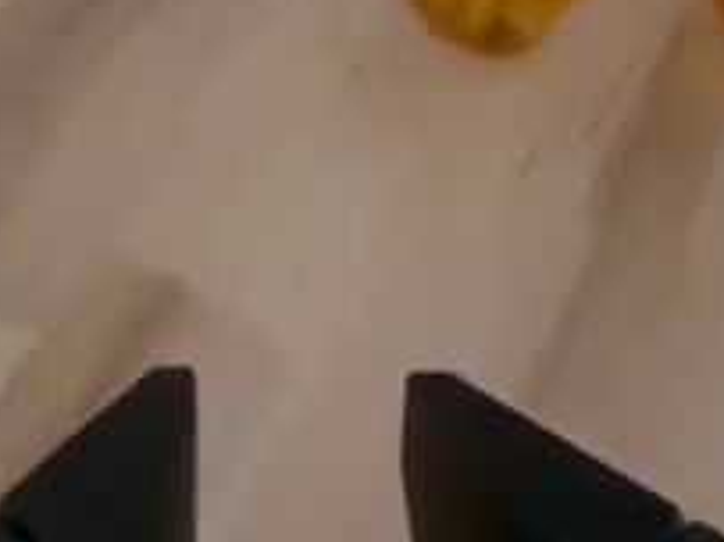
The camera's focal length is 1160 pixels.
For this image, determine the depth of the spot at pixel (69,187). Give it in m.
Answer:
0.24 metres
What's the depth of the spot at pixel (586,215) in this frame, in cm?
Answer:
28 centimetres
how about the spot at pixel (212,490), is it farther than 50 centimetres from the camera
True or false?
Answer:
false
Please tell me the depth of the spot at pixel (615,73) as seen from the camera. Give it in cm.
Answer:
30 centimetres
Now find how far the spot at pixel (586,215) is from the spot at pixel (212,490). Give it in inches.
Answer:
4 inches
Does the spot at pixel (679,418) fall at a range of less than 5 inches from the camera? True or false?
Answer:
false
